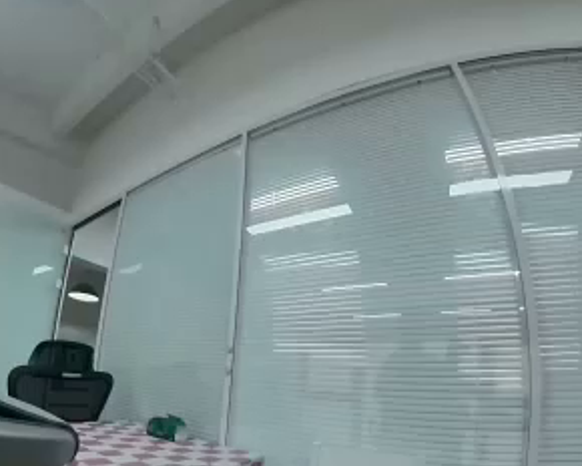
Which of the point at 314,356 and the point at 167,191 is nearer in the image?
the point at 314,356

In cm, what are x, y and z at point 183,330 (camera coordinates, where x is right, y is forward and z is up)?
(-53.2, 138.5, -48.2)

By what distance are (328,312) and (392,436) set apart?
1.635 feet

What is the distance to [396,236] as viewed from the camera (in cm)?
117.8

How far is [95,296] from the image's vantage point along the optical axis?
2212 mm

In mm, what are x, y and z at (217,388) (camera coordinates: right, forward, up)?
(-298, 1159, -674)

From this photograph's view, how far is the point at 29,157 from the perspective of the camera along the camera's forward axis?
8.117 ft

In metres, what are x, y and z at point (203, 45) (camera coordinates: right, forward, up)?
(-0.687, 2.609, 1.756)

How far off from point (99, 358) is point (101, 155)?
7.432 feet

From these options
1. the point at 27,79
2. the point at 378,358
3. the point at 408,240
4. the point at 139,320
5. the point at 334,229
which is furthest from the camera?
the point at 27,79

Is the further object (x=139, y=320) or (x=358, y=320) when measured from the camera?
(x=139, y=320)

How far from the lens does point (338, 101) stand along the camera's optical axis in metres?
1.601

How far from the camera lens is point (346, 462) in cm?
80.2

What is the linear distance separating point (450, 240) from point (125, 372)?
1.751 metres

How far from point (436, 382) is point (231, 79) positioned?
224.2cm

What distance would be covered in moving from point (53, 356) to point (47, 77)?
3133mm

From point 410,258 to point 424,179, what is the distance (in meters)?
0.329

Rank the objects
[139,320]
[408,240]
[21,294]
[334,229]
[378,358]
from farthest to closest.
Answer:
[21,294], [139,320], [334,229], [408,240], [378,358]

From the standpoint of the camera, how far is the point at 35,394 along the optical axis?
2.768 feet

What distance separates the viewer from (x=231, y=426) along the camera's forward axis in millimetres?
1062

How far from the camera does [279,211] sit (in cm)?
146.4

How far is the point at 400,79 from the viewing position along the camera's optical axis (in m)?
1.488

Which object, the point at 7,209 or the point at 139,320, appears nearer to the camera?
the point at 139,320
